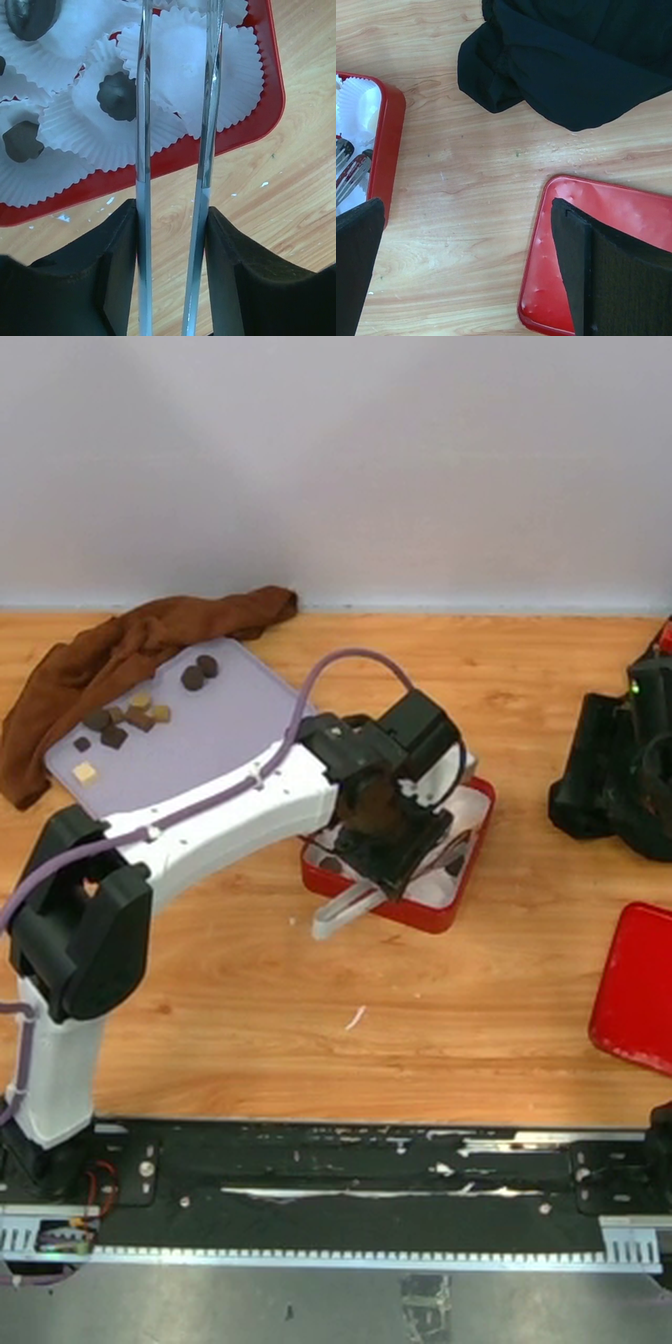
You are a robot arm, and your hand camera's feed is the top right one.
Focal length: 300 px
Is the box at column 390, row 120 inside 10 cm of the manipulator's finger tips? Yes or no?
No
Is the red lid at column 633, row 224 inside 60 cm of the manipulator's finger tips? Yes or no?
Yes
